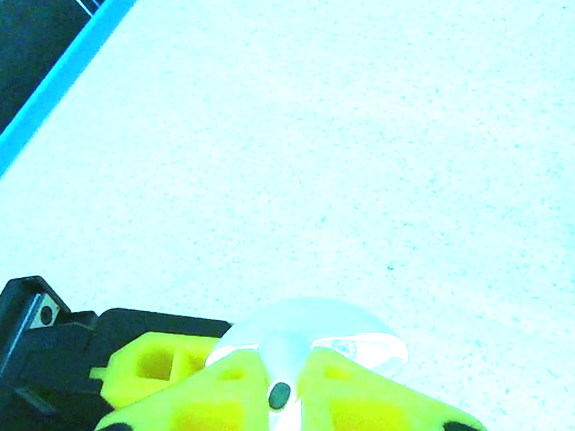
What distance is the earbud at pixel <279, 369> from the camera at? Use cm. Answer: roughly 8.4 centimeters
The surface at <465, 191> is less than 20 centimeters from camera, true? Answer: nope
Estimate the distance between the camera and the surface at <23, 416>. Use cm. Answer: roughly 10.9 centimeters
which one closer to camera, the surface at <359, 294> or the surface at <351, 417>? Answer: the surface at <351, 417>
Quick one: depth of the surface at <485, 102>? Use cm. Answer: roughly 34.2 centimeters
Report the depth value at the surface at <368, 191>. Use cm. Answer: roughly 34.2 centimeters
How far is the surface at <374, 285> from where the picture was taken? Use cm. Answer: roughly 30.7 centimeters
